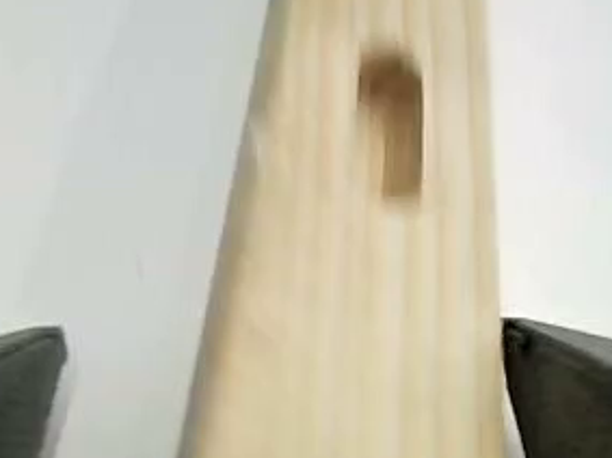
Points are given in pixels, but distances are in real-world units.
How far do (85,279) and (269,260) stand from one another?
0.139 ft

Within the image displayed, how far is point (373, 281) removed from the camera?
0.089 metres

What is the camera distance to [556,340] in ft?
0.291

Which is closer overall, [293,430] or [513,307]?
[293,430]

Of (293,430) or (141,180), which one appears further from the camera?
(141,180)

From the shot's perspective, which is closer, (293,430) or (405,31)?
(293,430)

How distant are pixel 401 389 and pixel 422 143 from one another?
0.039 metres

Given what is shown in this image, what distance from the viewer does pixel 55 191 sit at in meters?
0.121

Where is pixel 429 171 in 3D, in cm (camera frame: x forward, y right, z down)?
(10.1, 1.9, -0.9)

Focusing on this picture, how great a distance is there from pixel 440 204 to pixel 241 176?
30mm

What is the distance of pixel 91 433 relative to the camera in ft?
0.326

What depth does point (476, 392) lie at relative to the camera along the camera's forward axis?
0.284 feet

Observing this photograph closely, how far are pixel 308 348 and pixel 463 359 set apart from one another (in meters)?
0.022

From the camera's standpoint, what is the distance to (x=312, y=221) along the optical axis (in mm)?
91

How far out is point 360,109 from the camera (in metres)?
0.105

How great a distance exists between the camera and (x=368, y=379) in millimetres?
82

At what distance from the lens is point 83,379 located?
104 mm

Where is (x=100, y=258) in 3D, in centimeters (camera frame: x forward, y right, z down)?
(11.5, -3.6, 0.5)

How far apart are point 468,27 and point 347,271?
5.5cm

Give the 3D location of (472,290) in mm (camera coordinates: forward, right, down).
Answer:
(94, 24, 9)
